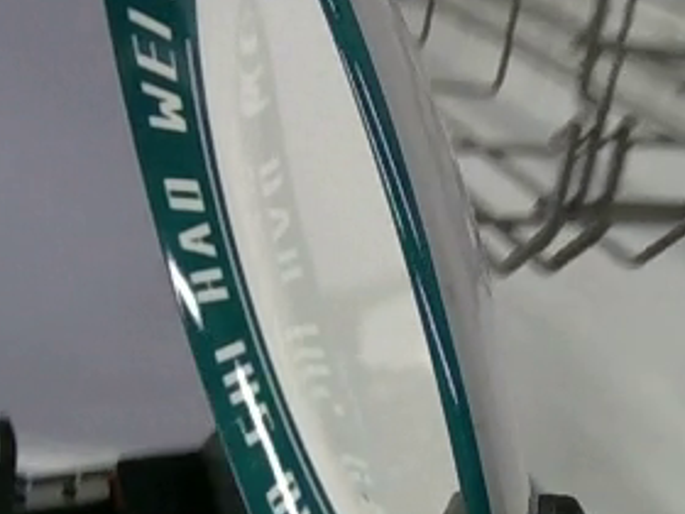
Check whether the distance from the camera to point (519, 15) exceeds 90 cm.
Nope

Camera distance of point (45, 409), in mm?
952 mm from the camera.

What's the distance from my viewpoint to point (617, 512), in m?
Depth: 0.515 m.

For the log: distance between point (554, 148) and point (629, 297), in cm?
11.4 cm

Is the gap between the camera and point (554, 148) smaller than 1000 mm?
Yep

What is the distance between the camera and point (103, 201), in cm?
Roughly 88.6 cm.

